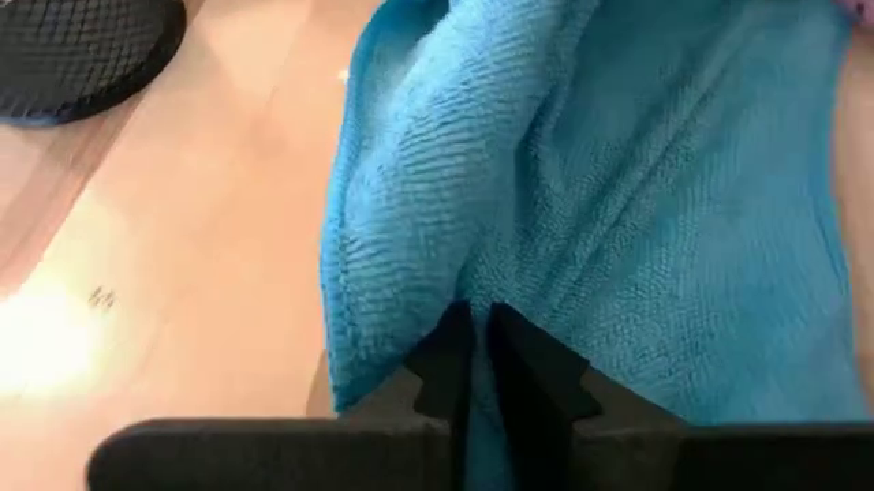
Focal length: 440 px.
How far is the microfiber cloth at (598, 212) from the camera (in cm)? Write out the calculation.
True size ≈ 13.5 cm
Edge pixels: (327, 212), (835, 212)
Size in the image = 835 - 327 = 508 px
Distance = focal length * true size / size in the image = 440 * 13.5 / 508 = 11.7 cm
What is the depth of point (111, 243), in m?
0.12
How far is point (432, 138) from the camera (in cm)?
10.5
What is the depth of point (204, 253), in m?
0.12
